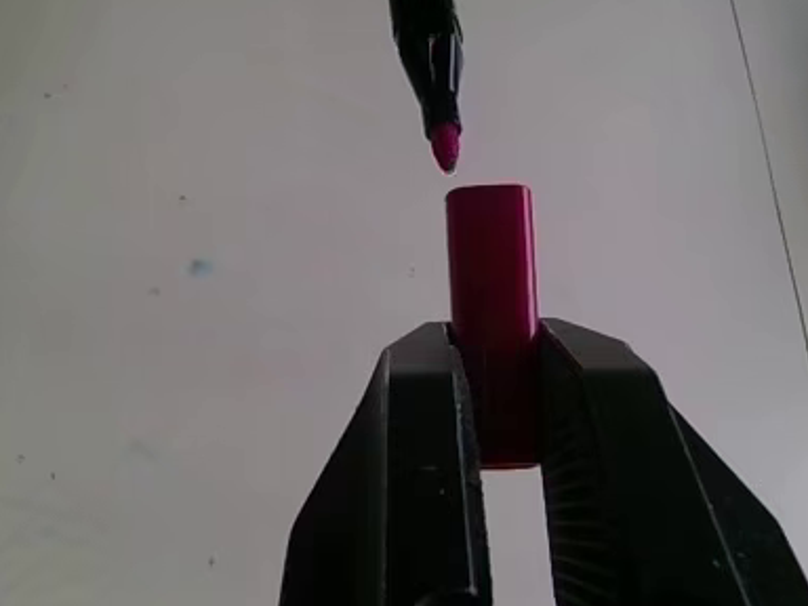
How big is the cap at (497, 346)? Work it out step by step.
True size ~ 3.4 cm
Opposite edges: (487, 187), (505, 468)
Apparent size = sqrt((505 - 487)**2 + (468 - 187)**2) = 282 px
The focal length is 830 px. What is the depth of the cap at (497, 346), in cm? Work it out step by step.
Distance = focal length * true size / apparent size = 830 * 3.4 / 282 = 10.0 cm
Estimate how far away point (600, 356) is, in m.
0.085
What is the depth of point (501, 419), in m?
0.095
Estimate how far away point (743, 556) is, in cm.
6.4
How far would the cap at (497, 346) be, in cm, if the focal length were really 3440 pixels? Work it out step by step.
Distance = focal length * true size / apparent size = 3440 * 3.4 / 282 = 41.5 cm
